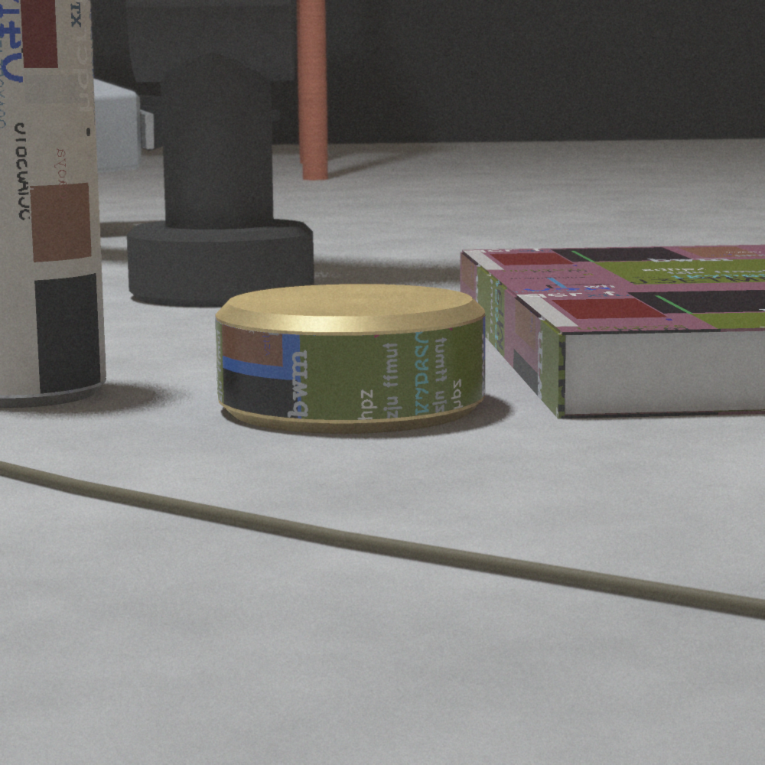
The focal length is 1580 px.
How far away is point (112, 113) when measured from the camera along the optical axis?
1.06 meters

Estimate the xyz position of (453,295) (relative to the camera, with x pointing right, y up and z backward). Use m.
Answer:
(0.023, 0.028, -0.505)

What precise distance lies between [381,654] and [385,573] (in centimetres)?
4.8

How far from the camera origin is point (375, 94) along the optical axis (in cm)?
283.1

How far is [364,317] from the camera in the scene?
1.516ft

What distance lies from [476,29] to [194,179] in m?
2.16

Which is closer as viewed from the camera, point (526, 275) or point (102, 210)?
point (526, 275)

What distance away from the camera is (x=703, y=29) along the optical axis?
2.85 m

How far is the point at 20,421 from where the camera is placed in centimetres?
49.1

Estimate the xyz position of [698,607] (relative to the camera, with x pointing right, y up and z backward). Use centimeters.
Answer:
(6.2, -4.4, -31.0)

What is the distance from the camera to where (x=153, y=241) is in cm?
74.2

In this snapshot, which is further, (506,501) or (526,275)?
(526,275)

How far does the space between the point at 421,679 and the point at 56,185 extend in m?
0.28

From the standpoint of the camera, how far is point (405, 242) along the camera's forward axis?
1.04 meters

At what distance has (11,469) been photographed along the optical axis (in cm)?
41.8

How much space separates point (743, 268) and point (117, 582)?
383mm

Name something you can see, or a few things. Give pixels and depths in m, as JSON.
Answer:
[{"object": "can", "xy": [350, 357], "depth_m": 0.460}]

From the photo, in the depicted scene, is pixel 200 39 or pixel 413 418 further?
pixel 200 39
